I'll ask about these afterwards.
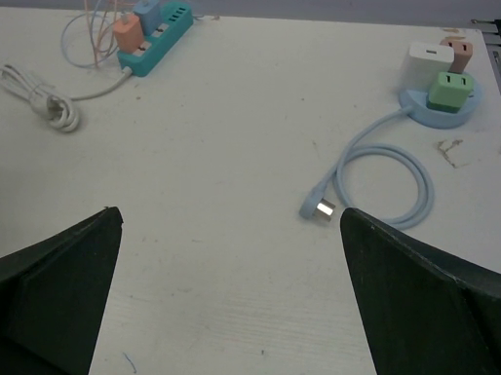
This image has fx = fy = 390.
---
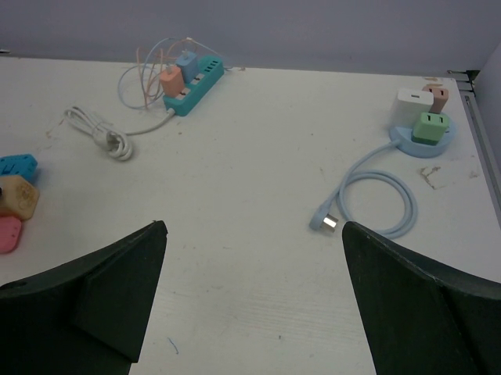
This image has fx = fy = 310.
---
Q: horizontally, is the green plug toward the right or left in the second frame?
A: right
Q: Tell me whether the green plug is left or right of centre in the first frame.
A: right
